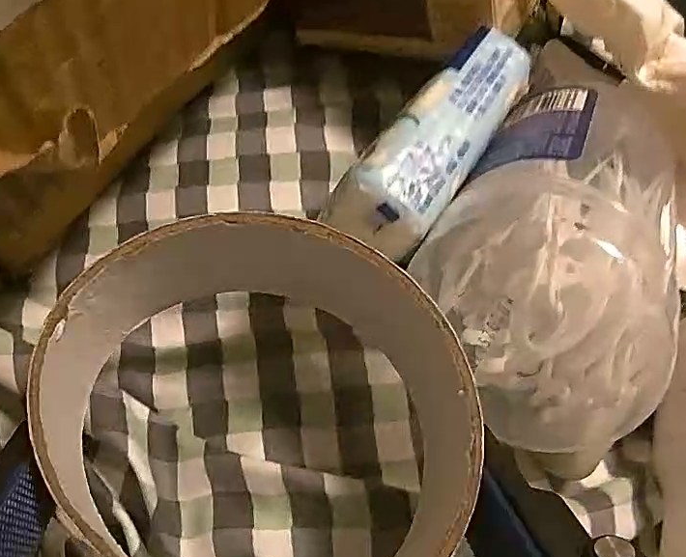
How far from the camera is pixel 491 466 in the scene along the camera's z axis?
0.324ft

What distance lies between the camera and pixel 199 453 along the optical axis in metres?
0.137

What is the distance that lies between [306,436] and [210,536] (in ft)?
0.112

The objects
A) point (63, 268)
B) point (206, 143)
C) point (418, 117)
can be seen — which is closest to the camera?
point (418, 117)

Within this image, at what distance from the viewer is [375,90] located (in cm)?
19.5

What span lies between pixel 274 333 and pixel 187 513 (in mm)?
52

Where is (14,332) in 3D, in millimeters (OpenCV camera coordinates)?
(-85, 14, 138)

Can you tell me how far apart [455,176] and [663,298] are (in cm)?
5.9

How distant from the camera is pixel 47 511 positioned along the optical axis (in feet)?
0.298

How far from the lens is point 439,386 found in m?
0.115

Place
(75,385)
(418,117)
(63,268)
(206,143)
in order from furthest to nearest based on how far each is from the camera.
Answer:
(206,143)
(63,268)
(418,117)
(75,385)

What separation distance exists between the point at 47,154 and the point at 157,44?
0.132 ft

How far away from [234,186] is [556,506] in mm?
127

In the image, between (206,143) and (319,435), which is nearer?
(319,435)

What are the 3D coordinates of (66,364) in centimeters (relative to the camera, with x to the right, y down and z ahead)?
(-5.2, 1.7, 10.3)

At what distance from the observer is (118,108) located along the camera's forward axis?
0.412 ft

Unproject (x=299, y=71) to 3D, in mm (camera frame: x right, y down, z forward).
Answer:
(-14, -71, 197)

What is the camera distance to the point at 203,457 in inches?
5.39

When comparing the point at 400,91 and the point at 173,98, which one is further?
the point at 400,91

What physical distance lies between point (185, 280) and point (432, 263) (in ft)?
0.168

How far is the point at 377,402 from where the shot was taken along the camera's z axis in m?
0.149

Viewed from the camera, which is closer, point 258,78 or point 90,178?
point 90,178

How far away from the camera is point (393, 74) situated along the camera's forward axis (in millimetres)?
199
